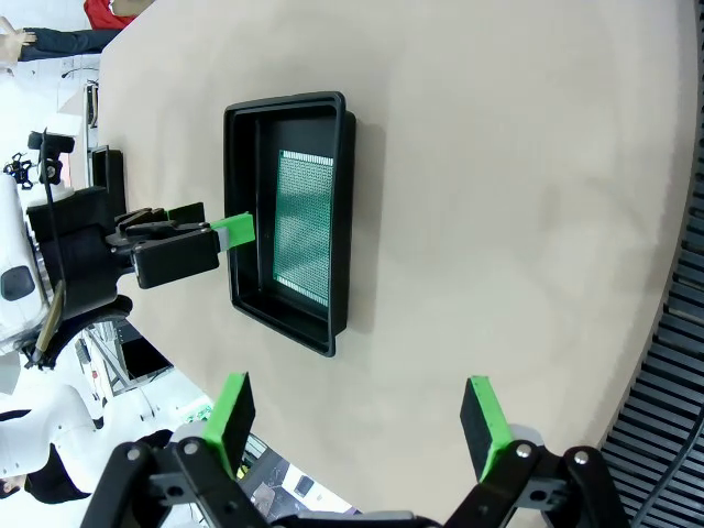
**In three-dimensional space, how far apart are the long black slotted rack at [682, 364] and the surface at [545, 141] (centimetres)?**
14 centimetres

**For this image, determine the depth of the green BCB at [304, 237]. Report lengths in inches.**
13 inches

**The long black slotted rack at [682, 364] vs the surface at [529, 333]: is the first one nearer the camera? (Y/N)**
Y

